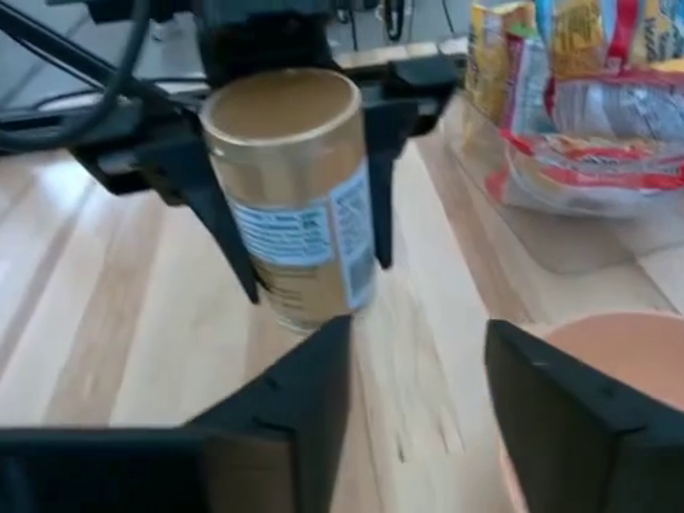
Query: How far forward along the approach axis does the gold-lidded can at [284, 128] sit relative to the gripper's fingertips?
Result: 7.2 centimeters
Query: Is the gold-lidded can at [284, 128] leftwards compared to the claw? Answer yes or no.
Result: Yes
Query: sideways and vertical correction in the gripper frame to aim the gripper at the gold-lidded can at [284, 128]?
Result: 4.4 centimeters left, 4.2 centimeters up
